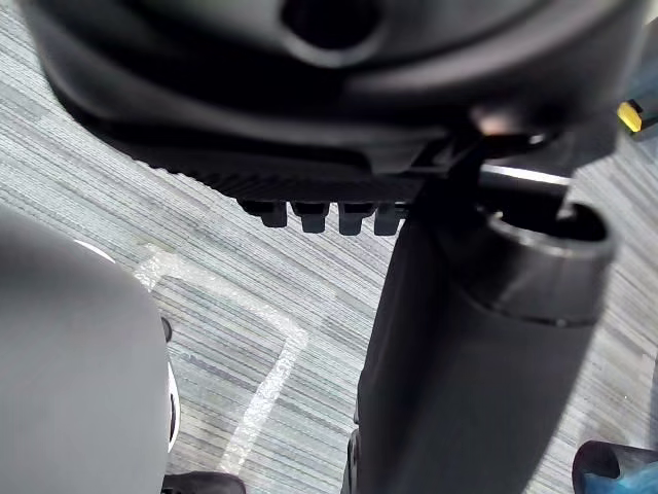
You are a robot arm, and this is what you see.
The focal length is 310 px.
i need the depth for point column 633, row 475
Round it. That's 68 cm.
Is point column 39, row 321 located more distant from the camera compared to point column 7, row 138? nope
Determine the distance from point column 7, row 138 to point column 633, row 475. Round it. Approximately 138 cm.
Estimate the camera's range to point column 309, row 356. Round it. Approximately 59 cm.
